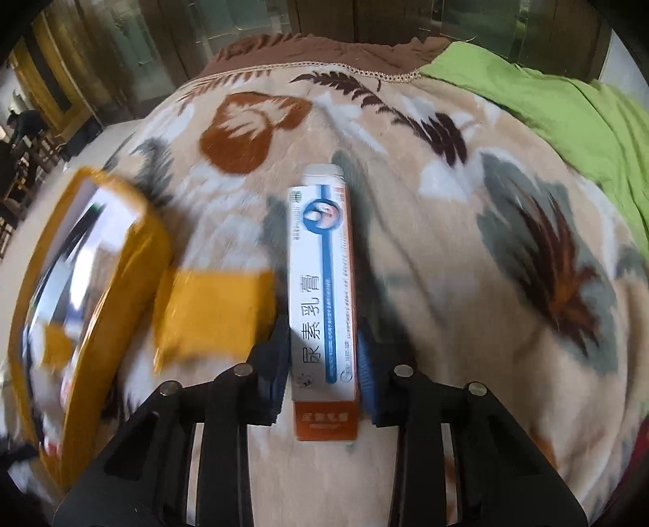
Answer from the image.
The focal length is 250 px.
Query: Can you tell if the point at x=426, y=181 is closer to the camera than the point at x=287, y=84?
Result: yes
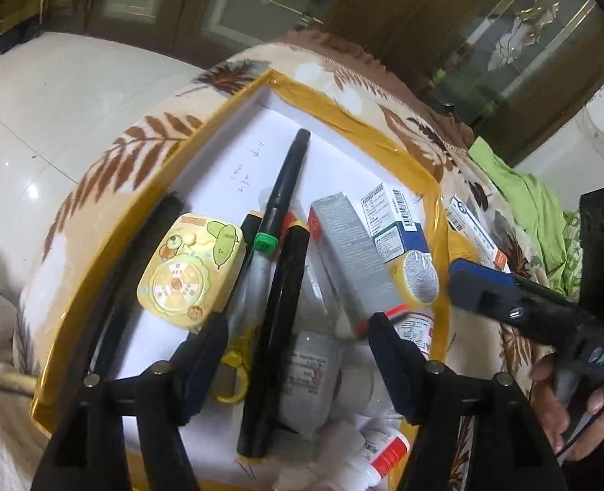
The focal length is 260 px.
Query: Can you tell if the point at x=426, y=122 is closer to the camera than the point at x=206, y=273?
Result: no
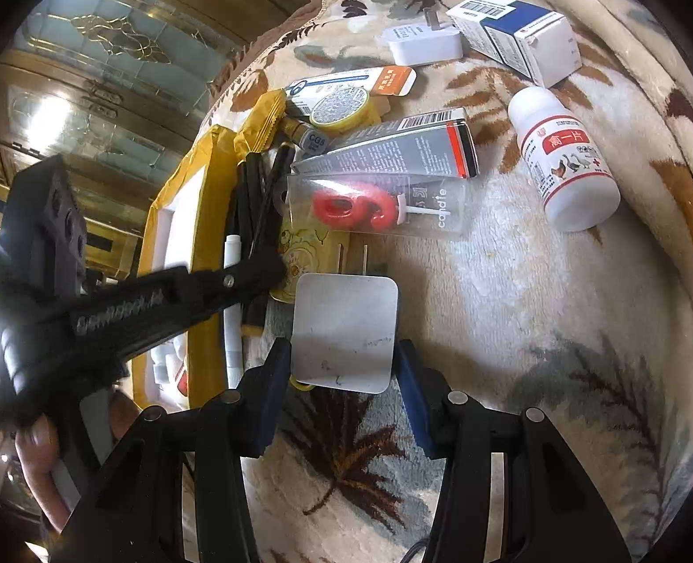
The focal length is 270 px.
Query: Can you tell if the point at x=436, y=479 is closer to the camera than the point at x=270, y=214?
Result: yes
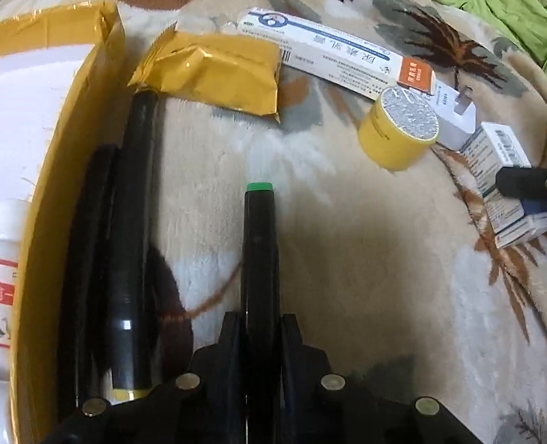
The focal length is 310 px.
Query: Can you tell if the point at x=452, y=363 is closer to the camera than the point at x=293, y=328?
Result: no
